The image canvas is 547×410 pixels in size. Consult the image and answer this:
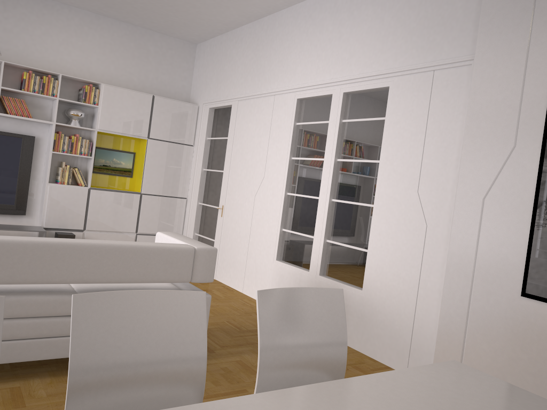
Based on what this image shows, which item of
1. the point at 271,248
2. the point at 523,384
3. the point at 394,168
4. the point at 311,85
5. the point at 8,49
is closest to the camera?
the point at 523,384

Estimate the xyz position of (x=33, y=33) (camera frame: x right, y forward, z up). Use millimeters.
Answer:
(-3234, 6393, 2177)

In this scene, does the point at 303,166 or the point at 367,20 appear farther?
the point at 303,166

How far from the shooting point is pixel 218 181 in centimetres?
755

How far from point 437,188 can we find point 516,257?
34.4 inches

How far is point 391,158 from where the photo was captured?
4108mm

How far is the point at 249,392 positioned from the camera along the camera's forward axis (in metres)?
3.09

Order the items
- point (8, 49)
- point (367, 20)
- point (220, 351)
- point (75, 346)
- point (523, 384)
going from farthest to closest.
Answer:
1. point (8, 49)
2. point (367, 20)
3. point (220, 351)
4. point (523, 384)
5. point (75, 346)

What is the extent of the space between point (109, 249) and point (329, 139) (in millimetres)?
2569

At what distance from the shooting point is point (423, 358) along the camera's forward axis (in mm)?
3650

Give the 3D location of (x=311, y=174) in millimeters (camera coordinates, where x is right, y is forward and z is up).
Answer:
(408, 5057, 222)

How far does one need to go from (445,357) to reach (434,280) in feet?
1.90

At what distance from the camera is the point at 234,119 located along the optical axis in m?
6.44

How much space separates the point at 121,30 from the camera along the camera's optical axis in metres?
7.03

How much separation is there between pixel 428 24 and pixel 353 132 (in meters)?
1.16

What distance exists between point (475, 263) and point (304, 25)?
11.0 ft

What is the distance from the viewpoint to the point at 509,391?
5.65ft

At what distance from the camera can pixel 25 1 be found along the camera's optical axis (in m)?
6.31

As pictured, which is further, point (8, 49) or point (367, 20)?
point (8, 49)

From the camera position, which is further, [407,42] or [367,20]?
[367,20]

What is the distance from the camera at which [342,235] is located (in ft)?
15.0

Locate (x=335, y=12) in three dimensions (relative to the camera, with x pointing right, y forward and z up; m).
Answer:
(0.65, 4.92, 1.90)

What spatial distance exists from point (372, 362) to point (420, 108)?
216 centimetres
